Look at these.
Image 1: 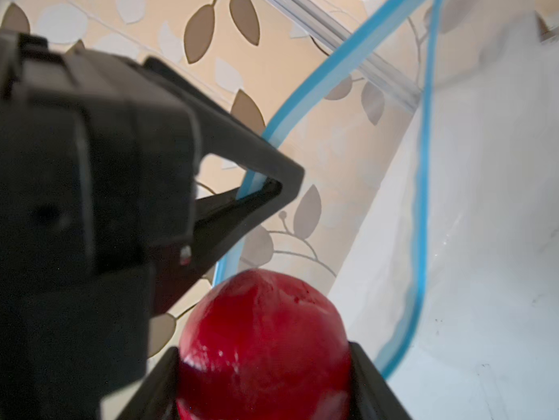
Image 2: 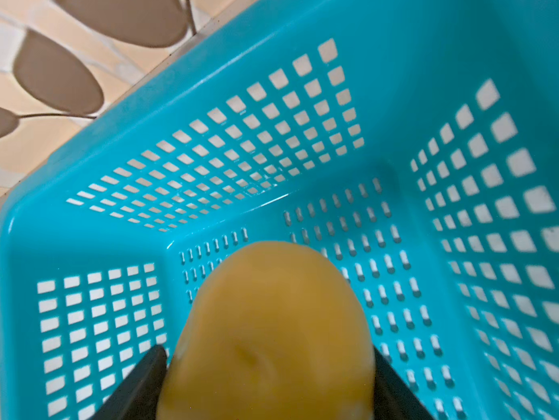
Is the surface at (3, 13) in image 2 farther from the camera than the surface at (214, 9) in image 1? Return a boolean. false
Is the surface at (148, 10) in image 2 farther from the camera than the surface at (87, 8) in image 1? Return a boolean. false
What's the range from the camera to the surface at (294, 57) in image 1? 568 millimeters
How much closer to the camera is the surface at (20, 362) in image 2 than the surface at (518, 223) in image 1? 153 millimeters
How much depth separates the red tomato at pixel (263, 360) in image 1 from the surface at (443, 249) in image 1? 284 millimeters
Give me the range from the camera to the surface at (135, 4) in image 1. 483 millimeters
